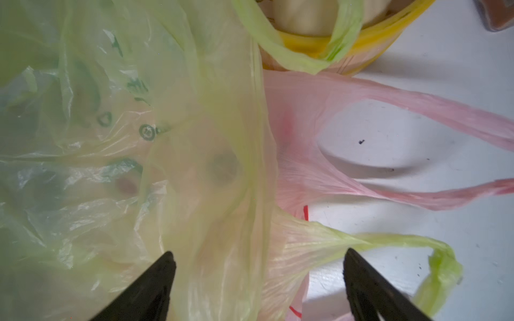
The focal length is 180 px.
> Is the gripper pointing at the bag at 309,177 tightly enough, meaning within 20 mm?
No.
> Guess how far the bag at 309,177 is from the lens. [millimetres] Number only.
159
